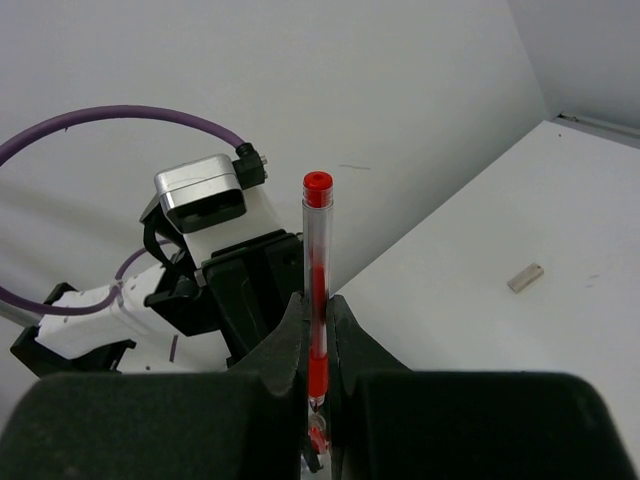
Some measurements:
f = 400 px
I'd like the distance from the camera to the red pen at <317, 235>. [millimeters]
around 120 millimeters
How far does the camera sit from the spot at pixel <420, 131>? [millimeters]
around 860 millimeters
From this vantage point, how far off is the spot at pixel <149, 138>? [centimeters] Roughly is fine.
around 72 centimeters
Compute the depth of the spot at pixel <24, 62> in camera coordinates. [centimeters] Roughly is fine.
around 62 centimeters
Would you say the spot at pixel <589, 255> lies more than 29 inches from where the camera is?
no
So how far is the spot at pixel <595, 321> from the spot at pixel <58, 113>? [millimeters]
around 893 millimeters
